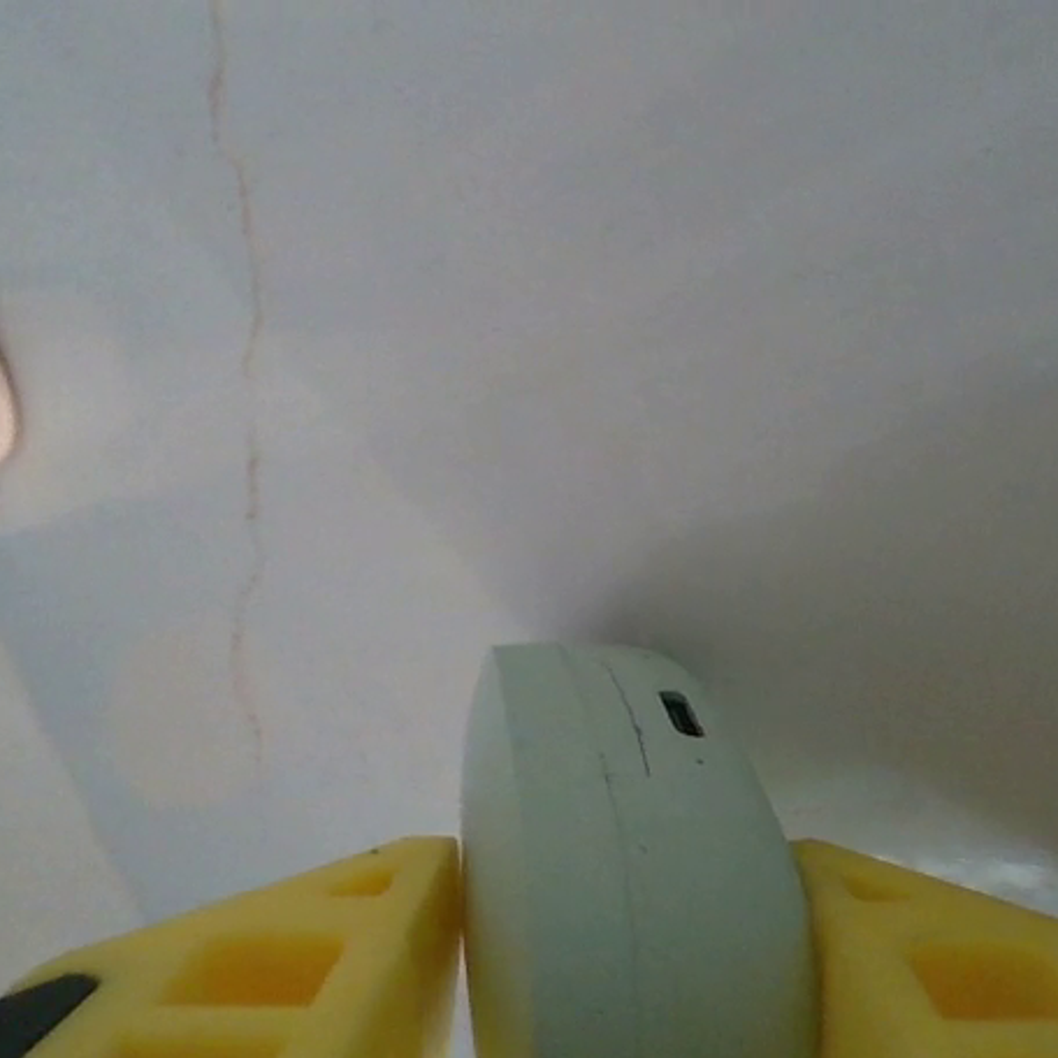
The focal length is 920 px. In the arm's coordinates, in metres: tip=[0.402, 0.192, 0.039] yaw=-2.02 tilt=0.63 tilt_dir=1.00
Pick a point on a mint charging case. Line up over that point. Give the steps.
Mint charging case: at (636, 894)
Spot straight below the gripper: (621, 882)
Gap right in the image: about 0.013 m
Gap up in the image: about 0.017 m
Image right, in the arm's axes = (cos(yaw), sin(yaw)) = (cos(-2.02), sin(-2.02)) = (-0.434, -0.901)
Image up, in the arm's axes = (-sin(yaw), cos(yaw)) = (0.901, -0.434)
Move = gap right * image right + gap up * image up = 0.013 * (-0.434, -0.901) + 0.017 * (0.901, -0.434) = (0.010, -0.019) m
Goal = tip + move = (0.402, 0.192) + (0.010, -0.019) = (0.412, 0.173) m
Distance to move = sqrt(0.010^2 + (-0.019)^2) = 0.021 m
Lined up before moving (within 0.02 m)? 0.021 >= 0.02, so no
